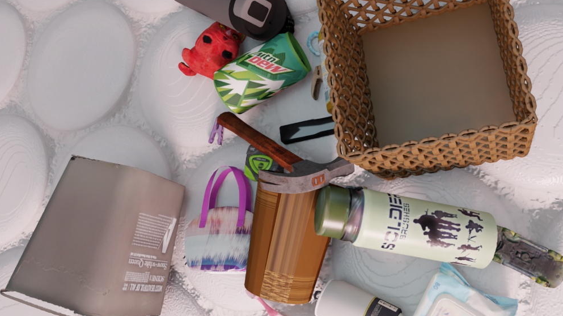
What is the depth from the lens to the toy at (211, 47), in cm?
91.8
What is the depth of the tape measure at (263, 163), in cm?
84.2
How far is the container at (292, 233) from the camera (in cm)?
75.9
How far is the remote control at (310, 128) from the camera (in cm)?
83.4
